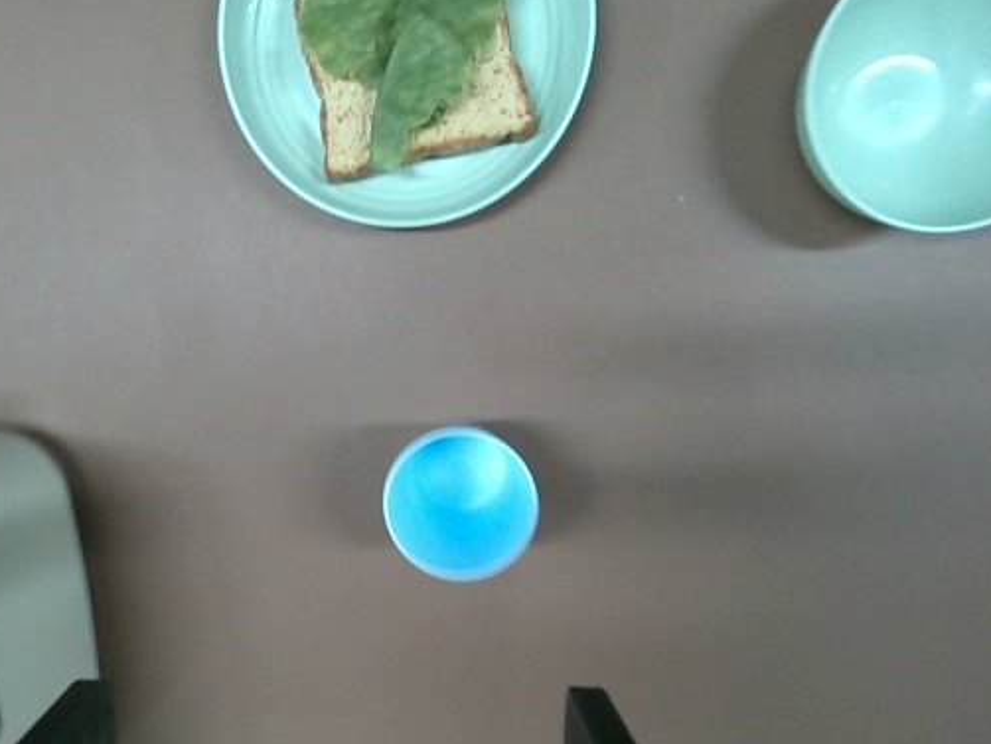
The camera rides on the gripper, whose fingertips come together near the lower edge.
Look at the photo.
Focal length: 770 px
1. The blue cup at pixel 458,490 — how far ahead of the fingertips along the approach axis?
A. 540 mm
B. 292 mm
B
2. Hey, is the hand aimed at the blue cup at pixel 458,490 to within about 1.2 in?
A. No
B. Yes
A
